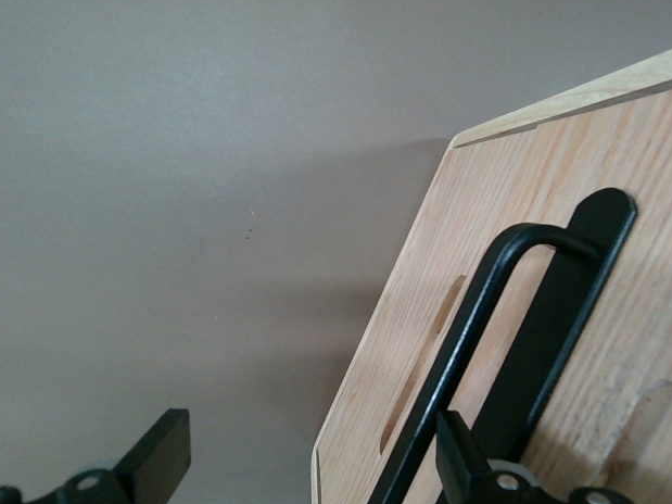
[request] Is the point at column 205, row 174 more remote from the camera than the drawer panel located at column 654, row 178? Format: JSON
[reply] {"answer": true}
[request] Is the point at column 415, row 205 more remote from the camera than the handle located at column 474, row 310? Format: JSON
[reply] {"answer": true}
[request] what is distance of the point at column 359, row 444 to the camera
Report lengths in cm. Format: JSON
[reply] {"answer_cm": 29.7}
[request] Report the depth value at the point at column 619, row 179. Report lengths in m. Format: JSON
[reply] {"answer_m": 0.145}
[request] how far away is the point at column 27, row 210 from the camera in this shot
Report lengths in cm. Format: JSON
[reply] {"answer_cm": 36.2}
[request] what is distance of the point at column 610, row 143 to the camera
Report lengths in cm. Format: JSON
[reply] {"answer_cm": 15.7}
